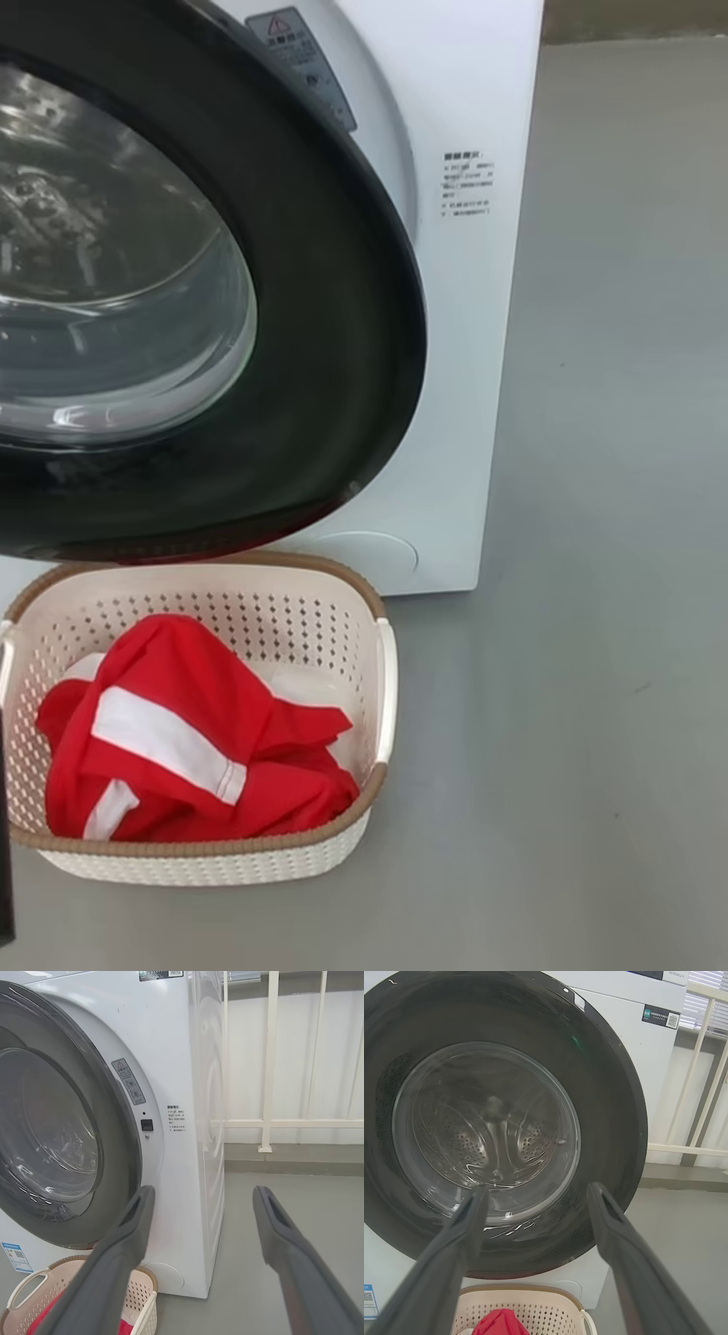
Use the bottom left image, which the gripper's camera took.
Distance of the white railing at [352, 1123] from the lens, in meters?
~1.148 meters

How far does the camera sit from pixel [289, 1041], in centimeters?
~114.2 centimeters

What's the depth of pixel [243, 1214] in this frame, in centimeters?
~91.6 centimeters

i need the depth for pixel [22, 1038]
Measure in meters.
~0.412 meters

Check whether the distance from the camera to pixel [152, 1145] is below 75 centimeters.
yes

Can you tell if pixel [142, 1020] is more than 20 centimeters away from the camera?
yes

